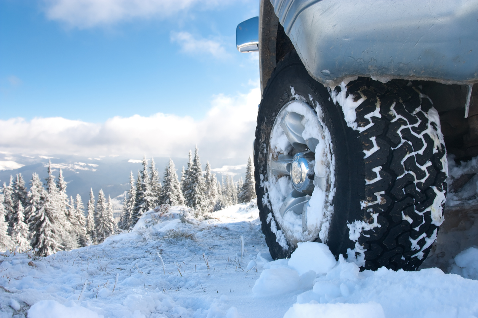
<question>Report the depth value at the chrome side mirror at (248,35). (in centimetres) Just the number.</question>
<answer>152.2</answer>
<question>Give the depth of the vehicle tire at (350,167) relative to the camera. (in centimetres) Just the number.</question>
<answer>76.3</answer>
